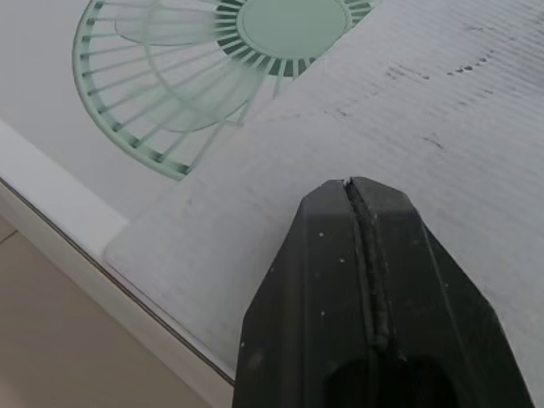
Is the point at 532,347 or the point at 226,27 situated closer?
the point at 532,347

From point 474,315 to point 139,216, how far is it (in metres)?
0.061

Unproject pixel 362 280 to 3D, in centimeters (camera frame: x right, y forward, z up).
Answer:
(1.2, 6.9, -1.0)

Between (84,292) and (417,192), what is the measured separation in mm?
126

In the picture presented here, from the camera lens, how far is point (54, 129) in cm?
11.6

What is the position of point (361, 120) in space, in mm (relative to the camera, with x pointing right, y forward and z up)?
(19, 110, 17)

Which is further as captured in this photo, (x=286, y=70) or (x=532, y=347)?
(x=286, y=70)

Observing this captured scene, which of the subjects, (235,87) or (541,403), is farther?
(235,87)

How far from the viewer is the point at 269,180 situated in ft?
0.337

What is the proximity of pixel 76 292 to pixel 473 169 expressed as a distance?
13.7 centimetres

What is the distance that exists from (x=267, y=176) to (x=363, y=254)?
0.113 ft

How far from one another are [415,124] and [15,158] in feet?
0.270

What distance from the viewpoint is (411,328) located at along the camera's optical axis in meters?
0.062

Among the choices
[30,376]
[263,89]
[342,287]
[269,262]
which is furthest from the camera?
[30,376]

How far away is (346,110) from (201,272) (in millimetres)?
46

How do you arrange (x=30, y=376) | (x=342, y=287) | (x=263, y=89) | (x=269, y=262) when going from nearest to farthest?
(x=342, y=287) → (x=269, y=262) → (x=263, y=89) → (x=30, y=376)

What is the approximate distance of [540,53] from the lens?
0.386 feet

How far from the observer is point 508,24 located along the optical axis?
12.4 cm

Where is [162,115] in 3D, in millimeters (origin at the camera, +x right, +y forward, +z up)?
(-23, 115, 19)

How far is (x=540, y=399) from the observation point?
0.258 ft

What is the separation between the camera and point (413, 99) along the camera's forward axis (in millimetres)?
113

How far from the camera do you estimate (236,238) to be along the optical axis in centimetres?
9.6

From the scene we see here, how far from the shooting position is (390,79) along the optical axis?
11.6 centimetres
